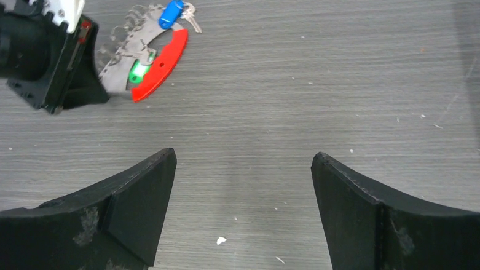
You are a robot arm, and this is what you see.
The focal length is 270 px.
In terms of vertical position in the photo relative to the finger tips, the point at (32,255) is further down.
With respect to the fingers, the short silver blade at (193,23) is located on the left.
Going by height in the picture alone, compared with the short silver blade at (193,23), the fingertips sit lower.
